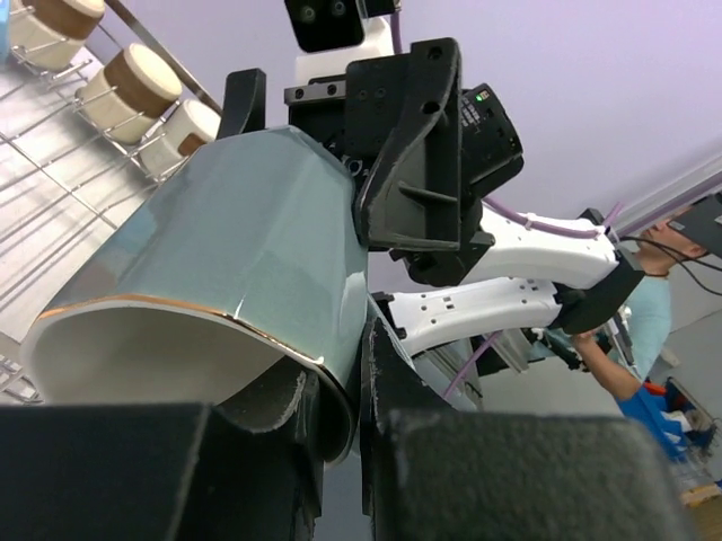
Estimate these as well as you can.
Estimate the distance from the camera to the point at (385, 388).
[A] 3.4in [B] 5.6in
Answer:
[A]
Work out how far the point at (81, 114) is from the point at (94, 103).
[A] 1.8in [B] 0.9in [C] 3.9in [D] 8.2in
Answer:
[B]
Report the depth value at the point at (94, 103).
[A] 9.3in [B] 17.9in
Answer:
[B]
